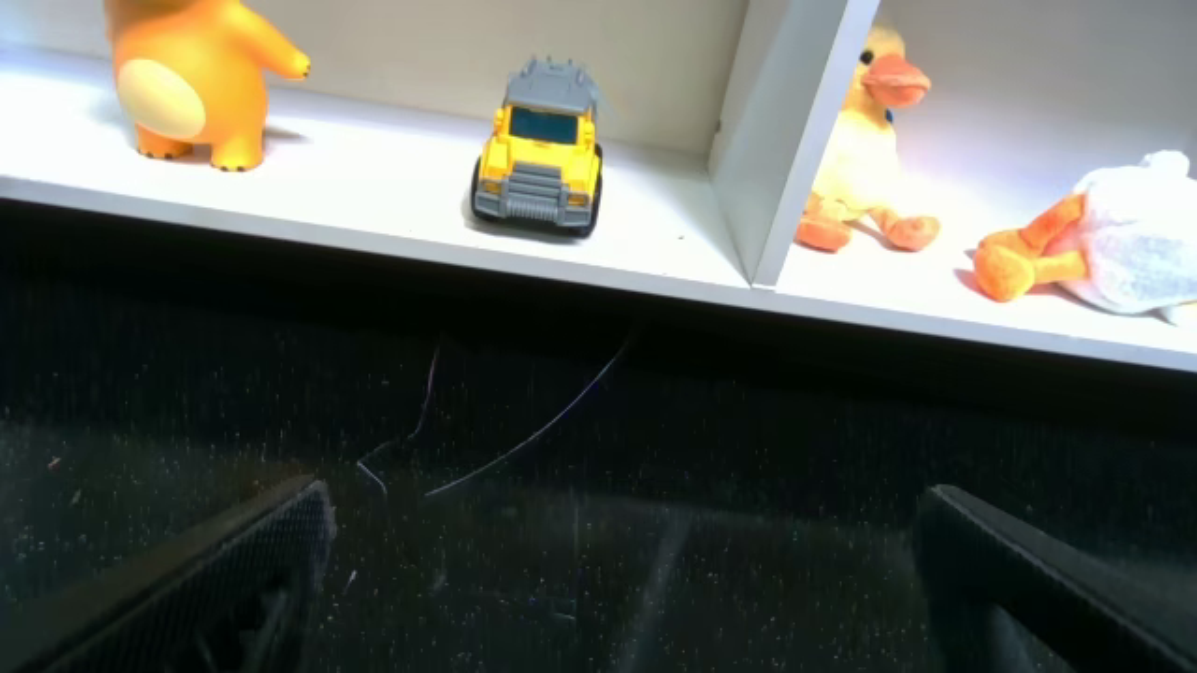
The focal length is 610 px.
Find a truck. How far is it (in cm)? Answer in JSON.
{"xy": [537, 169], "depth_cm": 27.9}
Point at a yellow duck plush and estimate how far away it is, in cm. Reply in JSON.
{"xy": [857, 180], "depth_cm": 34.4}
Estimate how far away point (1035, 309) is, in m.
0.322
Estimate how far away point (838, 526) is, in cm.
30.4
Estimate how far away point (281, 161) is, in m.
0.329
